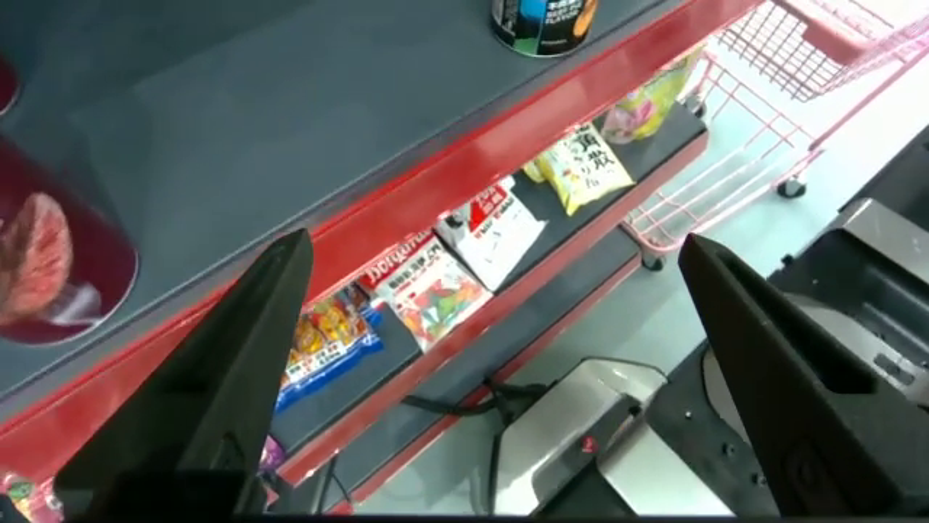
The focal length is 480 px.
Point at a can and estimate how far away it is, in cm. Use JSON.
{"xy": [540, 26], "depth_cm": 28.0}
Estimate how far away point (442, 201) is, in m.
0.28
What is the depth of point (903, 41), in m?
0.71
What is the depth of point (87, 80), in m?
0.28
